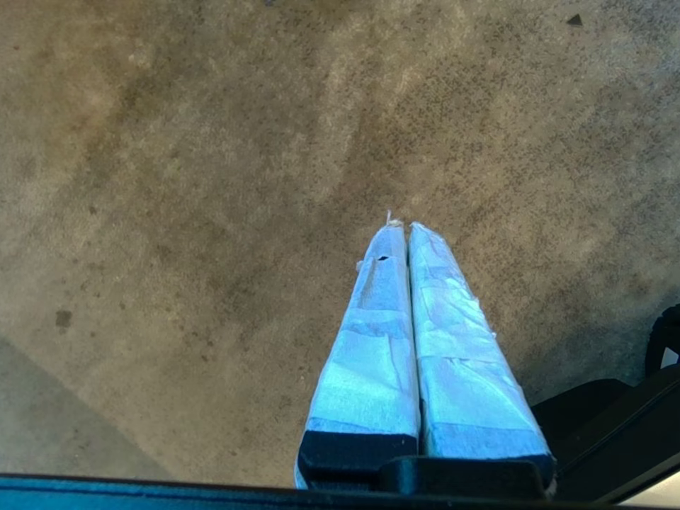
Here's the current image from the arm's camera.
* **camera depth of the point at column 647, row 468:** 26 cm
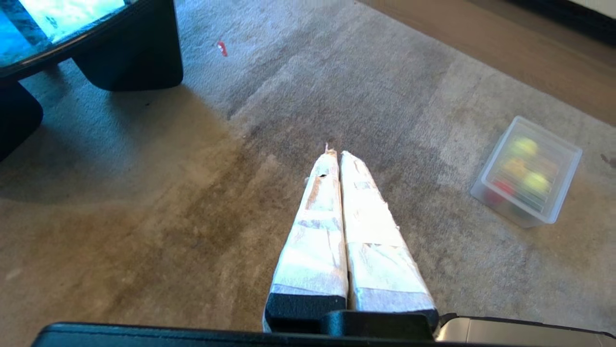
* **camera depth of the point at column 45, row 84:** 85 cm
